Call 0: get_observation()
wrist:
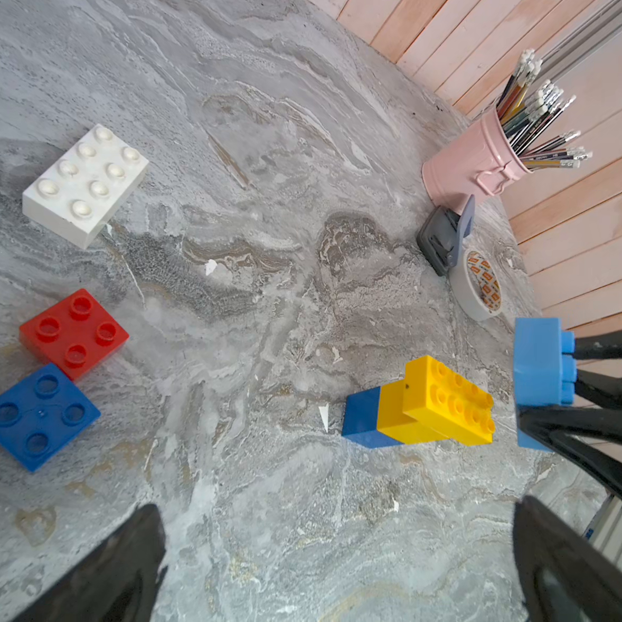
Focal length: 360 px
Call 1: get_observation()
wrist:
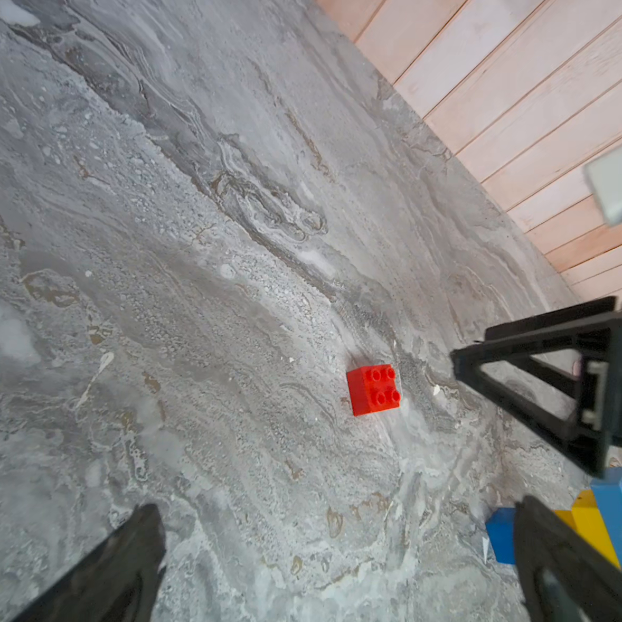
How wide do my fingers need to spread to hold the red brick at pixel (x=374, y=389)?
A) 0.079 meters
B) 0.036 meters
B
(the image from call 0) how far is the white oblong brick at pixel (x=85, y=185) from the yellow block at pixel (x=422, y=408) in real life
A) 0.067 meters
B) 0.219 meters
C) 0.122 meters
B
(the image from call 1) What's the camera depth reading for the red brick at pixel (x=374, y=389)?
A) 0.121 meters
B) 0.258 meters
B
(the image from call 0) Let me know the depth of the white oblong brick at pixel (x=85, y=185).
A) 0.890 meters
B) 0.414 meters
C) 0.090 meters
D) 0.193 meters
D
